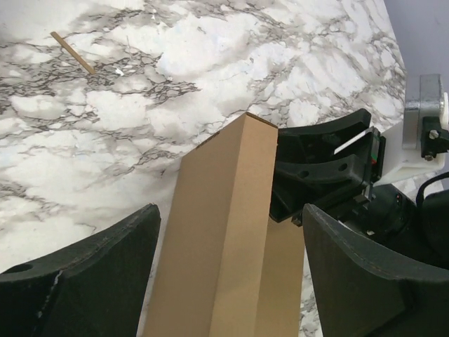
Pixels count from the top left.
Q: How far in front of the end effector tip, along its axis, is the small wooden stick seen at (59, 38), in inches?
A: ~7.9 in
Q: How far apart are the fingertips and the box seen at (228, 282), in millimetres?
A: ~62 mm
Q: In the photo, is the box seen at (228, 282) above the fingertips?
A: no
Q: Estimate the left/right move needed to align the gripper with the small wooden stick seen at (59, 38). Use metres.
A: 0.167 m to the left
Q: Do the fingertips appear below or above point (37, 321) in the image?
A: above
